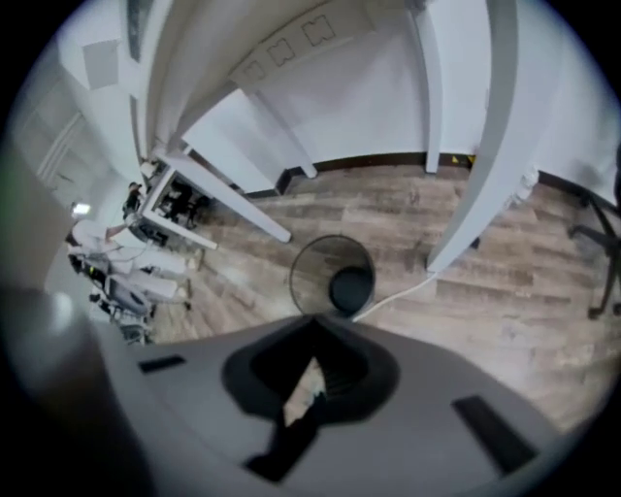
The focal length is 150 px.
Q: What's the z-distance of the spot at (218, 278) from the camera? A rough figure will do.
A: Maybe 106 centimeters.
Q: Looking at this photo, would you say the spot at (369, 229) is nearer to the camera than the spot at (408, 251)? (yes/no)
A: No
Q: In the actual world, the spot at (369, 229) is how far from the spot at (274, 112)? A rough figure will do.
A: Around 77 centimeters, point to point.
Q: The spot at (293, 214) or the spot at (274, 112): which one is farther away from the camera?
A: The spot at (293, 214) is farther.
Q: For this image, determine the depth of the spot at (285, 306). A rough figure will do.
A: The camera is 68 centimeters from the spot at (285, 306).
Q: What's the 3D distance the spot at (420, 161) to the spot at (408, 251)? A rough figure will do.
A: Somewhere around 51 centimeters.
Q: Distance of the spot at (420, 161) from the lens? A rough figure will do.
A: Close to 61 centimeters.
